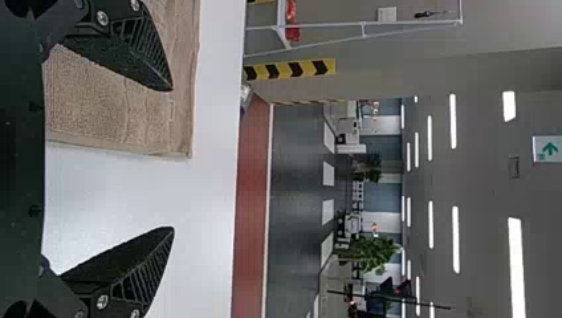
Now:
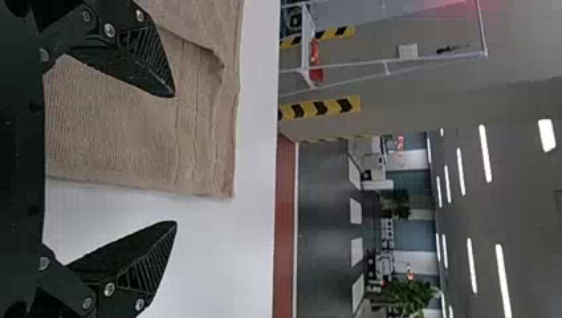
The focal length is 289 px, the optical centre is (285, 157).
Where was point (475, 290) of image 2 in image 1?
[431, 247]
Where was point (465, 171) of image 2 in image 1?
[434, 138]
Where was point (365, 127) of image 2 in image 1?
[340, 91]
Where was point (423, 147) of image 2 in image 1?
[397, 113]
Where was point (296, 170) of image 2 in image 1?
[270, 132]
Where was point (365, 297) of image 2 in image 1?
[333, 253]
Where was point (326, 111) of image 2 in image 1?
[301, 73]
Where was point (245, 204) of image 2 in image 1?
[205, 164]
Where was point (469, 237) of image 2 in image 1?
[431, 200]
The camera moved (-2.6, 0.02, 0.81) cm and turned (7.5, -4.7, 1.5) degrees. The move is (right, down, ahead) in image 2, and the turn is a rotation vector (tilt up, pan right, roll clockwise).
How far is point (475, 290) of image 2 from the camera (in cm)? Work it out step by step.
In image 1: (431, 247)
Lens distortion: small
With the camera's turn undone = (431, 247) rotated by (-7.5, 4.7, -1.5) degrees = (474, 292)
Shift in y = 292 - 290 = 2 px, too small to triangulate
Depth: about 695.1 cm
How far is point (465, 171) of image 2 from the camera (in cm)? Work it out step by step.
In image 1: (434, 138)
Lens distortion: small
With the camera's turn undone = (434, 138) rotated by (-7.5, 4.7, -1.5) degrees = (465, 171)
Shift in x = 465 - 465 = 0 px, too small to triangulate
Depth: about 726.5 cm
